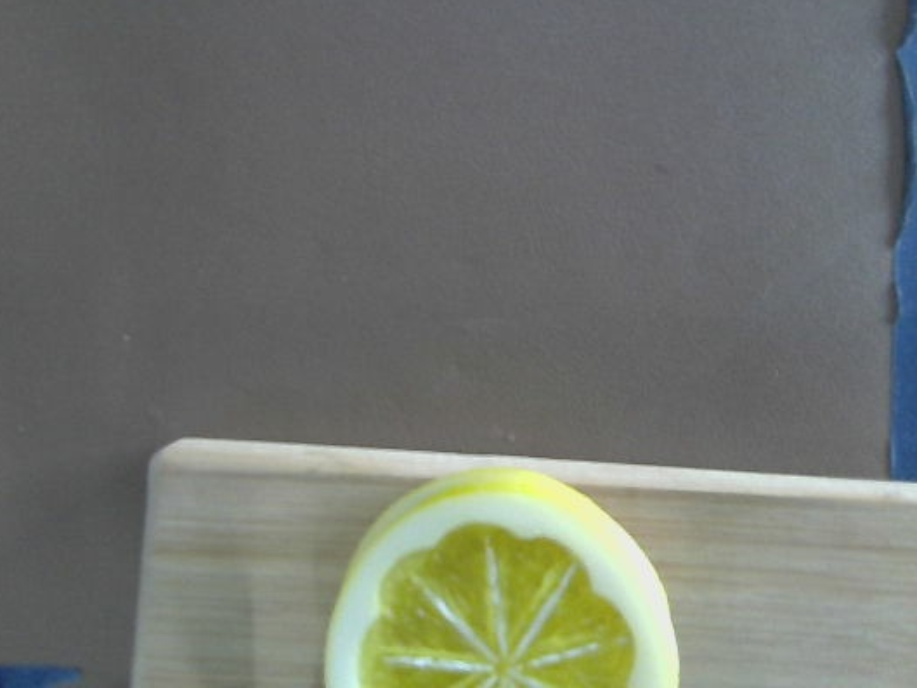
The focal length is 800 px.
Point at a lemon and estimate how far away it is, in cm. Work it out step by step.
Position in the image: (494, 579)
Edges: (345, 577), (657, 577)
Size in the image = 657 - 345 = 312 px
Physical size: about 5.4 cm
Depth = focal length * physical size / size in the image = 800 * 5.4 / 312 = 13.8 cm
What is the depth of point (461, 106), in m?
0.176
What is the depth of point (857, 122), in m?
0.176
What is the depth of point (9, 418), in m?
0.172
